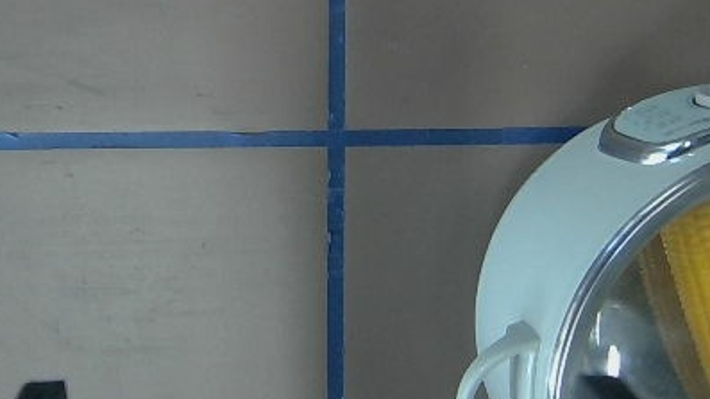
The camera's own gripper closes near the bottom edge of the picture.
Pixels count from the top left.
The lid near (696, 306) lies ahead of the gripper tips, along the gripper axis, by 0.249 meters.
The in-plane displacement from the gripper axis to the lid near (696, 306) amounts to 0.213 meters right and 0.074 meters down.
